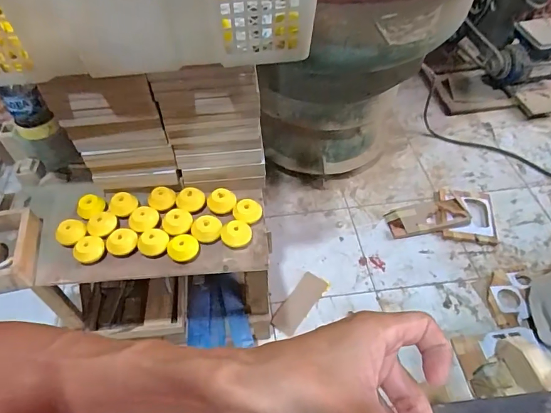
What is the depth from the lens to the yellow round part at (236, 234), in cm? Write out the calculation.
Edge pixels: (220, 234), (252, 234)
Physical size across the line of sight: about 5.1 cm
Size in pixels = 252 - 220 = 32 px
Focal length: about 400 px
Depth = focal length * physical size / size in pixels = 400 * 5.1 / 32 = 63.7 cm
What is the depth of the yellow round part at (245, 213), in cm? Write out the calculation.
Edge pixels: (235, 206), (262, 216)
Physical size across the line of sight: about 4.9 cm
Size in pixels = sqrt((262 - 235)^2 + (216 - 206)^2) = 29 px
Depth = focal length * physical size / size in pixels = 400 * 4.9 / 29 = 67.6 cm
